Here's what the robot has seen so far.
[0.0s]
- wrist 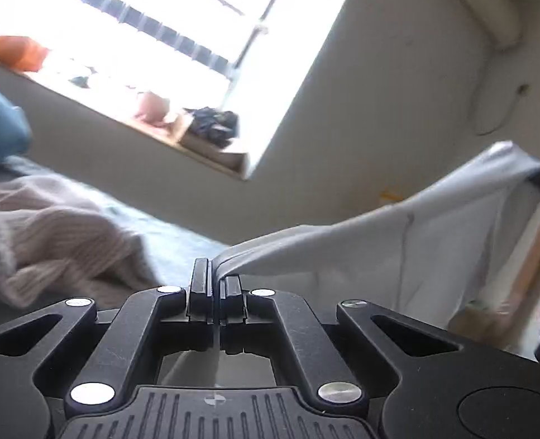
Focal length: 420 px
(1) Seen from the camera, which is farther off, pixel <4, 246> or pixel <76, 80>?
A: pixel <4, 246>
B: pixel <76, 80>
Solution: B
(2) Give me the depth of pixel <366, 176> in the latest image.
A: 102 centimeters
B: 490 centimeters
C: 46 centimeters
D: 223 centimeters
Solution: D
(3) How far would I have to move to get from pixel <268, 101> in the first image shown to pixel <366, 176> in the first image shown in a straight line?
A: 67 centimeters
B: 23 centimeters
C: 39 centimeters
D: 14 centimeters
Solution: A
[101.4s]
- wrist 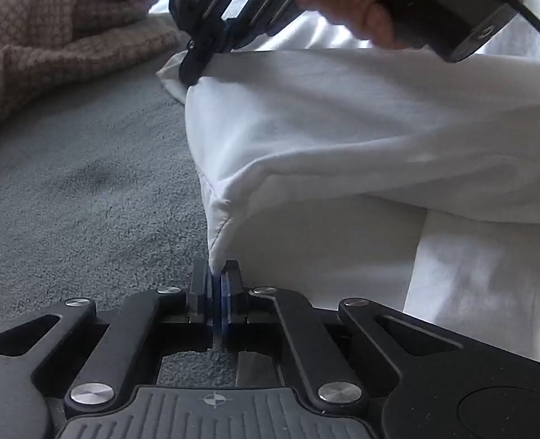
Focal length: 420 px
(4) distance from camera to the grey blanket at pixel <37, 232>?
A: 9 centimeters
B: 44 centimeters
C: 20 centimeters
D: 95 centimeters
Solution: C
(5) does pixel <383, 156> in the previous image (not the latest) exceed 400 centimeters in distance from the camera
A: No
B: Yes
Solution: A
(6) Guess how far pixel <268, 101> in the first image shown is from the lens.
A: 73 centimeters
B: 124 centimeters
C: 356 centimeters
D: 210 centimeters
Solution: D
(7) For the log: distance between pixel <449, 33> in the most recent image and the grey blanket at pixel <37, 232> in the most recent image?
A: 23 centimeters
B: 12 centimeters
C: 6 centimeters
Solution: A
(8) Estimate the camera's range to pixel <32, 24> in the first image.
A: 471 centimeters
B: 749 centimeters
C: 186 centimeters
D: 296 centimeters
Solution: C
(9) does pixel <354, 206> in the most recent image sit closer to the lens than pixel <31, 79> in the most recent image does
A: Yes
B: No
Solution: A
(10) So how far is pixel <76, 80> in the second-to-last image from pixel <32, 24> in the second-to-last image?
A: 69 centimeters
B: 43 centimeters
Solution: B
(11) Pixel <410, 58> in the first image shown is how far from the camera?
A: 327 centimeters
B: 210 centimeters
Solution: B
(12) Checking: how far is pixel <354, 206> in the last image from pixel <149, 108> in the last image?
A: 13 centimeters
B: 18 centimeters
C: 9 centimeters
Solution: B
